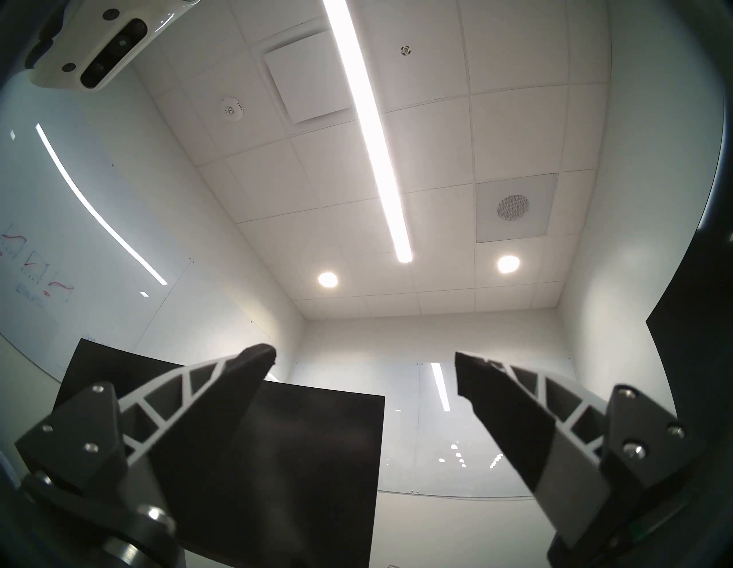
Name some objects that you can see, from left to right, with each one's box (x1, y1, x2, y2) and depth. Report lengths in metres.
black flat panel: [57, 341, 384, 568], 0.452 m
whiteboard: [134, 261, 271, 365], 2.141 m
white ceiling speaker: [220, 97, 243, 122], 1.789 m
whiteboard: [291, 359, 577, 498], 2.366 m
round recessed ceiling light: [318, 272, 338, 288], 3.123 m
linear ceiling light: [324, 0, 412, 263], 1.211 m
round recessed ceiling light: [497, 256, 520, 273], 2.530 m
white ceiling speaker: [497, 194, 529, 221], 2.071 m

